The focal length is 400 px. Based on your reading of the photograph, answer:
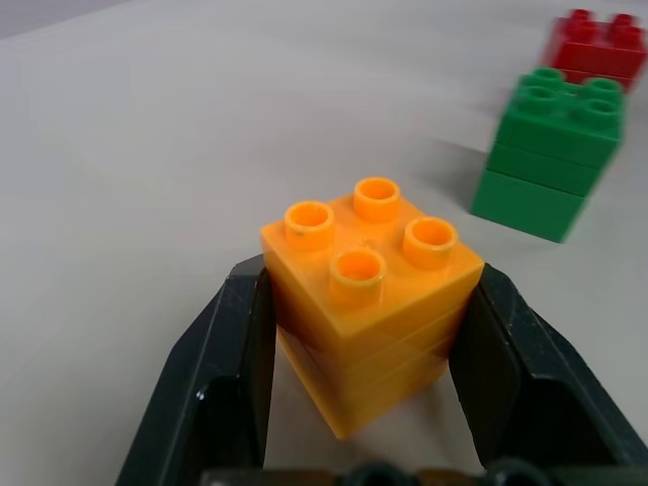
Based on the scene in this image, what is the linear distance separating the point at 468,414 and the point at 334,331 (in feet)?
0.129

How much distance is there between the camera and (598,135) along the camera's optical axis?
106mm

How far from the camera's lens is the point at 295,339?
88mm

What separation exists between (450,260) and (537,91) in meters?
0.076

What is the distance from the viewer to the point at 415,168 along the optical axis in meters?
0.157

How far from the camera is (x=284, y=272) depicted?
7.8cm

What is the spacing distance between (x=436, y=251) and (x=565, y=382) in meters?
0.028

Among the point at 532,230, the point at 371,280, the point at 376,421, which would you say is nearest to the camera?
the point at 371,280

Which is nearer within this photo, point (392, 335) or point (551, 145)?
point (392, 335)

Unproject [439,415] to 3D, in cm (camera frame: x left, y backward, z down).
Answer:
(-2.6, -8.7, 3.8)

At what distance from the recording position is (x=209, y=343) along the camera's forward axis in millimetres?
67

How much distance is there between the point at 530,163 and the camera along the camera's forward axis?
118 millimetres

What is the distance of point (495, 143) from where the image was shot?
4.66 inches

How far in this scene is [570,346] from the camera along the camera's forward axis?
0.066 m

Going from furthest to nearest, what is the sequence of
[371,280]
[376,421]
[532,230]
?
[532,230], [376,421], [371,280]

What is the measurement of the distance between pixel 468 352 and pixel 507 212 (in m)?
0.067

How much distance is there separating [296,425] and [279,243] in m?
0.041

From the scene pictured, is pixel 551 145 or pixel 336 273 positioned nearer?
pixel 336 273

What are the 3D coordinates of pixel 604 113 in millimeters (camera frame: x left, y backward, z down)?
(-76, -107, -35)

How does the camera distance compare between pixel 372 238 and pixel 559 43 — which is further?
pixel 559 43

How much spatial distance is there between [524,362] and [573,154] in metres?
0.076

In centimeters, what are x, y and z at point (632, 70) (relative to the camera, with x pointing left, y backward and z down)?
(-11.8, -15.0, -6.6)

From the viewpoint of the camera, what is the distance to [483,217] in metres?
0.137
